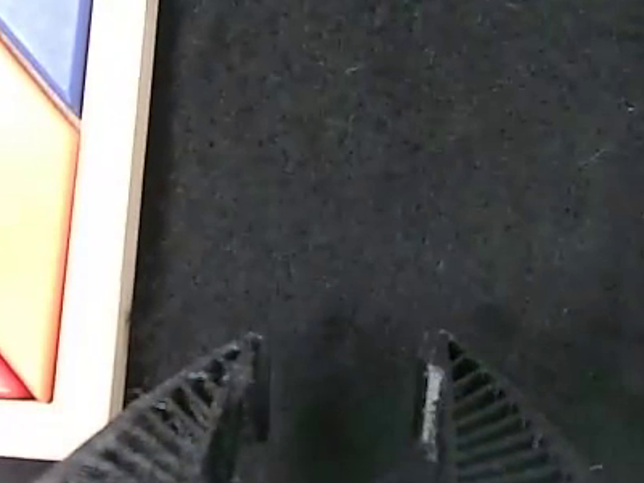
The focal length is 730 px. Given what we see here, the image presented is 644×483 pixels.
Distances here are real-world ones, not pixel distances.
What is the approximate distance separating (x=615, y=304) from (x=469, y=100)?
51mm

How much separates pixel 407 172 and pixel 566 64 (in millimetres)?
40

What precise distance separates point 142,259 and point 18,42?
50 mm

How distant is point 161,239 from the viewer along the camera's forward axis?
15.1cm

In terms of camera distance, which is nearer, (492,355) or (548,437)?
(548,437)

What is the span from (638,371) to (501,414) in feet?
0.182

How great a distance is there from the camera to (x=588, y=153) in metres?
0.153

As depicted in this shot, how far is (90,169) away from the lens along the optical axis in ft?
0.481

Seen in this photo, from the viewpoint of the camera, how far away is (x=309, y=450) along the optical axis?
148 millimetres

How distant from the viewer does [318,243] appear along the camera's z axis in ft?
0.497

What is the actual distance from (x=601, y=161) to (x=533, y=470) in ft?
0.260

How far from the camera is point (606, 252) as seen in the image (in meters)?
0.151

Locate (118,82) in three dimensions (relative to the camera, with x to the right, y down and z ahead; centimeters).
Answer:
(-4.1, -3.2, 14.8)

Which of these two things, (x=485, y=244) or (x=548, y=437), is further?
(x=485, y=244)

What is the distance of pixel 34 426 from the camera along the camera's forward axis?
0.142m

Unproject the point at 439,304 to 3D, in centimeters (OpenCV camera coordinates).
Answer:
(2.4, 1.3, 15.0)

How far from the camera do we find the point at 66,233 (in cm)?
14.6

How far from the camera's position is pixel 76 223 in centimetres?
14.6

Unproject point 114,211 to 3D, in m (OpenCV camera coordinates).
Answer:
(-0.042, -0.006, 0.146)
